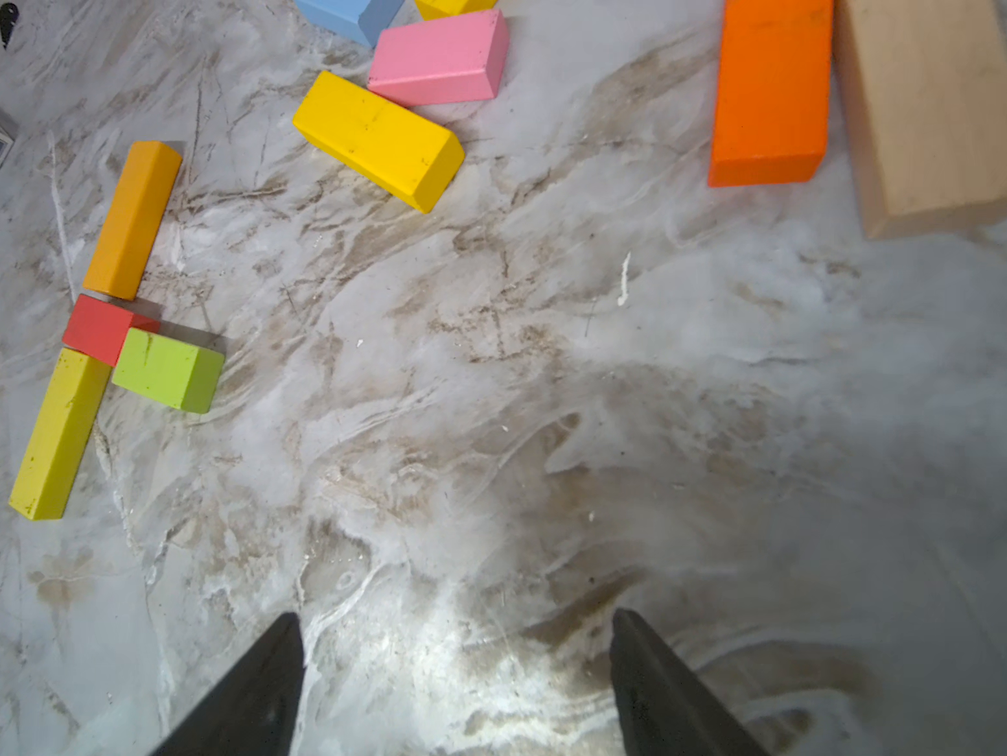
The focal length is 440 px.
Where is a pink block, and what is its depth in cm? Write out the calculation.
Location: (439, 60)
Endpoints: (372, 65), (507, 53)
Apparent size = √((507 - 372)² + (65 - 53)²) = 136 px
Real size ≈ 6.1 cm
Distance from the camera = focal length × real size / apparent size = 440 × 6.1 / 136 = 19.7 cm
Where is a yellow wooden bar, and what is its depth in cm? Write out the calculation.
Location: (81, 374)
Endpoints: (34, 429), (85, 446)
Apparent size = √((85 - 34)² + (446 - 429)²) = 54 px
Real size ≈ 3.0 cm
Distance from the camera = focal length × real size / apparent size = 440 × 3.0 / 54 = 24.4 cm
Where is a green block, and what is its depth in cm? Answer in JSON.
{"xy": [172, 371], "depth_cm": 21.5}
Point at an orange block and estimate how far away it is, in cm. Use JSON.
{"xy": [772, 115], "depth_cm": 13.2}
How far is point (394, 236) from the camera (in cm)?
19.7
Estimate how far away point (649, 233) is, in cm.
15.3
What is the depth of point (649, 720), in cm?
7.9
